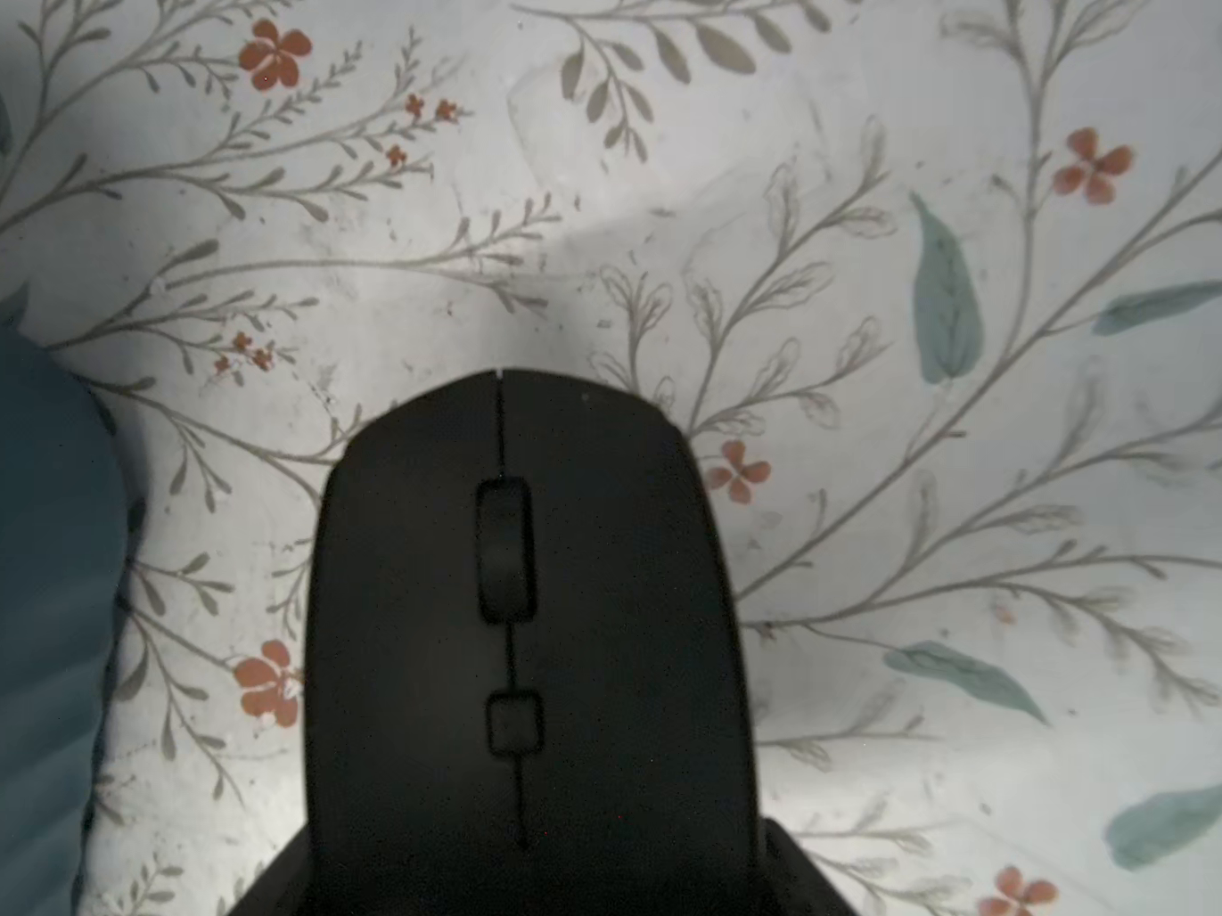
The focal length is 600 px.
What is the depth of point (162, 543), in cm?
13.0
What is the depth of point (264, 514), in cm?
12.9
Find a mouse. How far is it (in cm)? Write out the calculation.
Pixel: (531, 747)
Edge pixels: (305, 714), (748, 710)
Apparent size = √((748 - 305)² + (714 - 710)²) = 443 px
Physical size ≈ 5.5 cm
Distance = focal length × physical size / apparent size = 600 × 5.5 / 443 = 7.4 cm
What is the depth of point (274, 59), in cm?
12.4
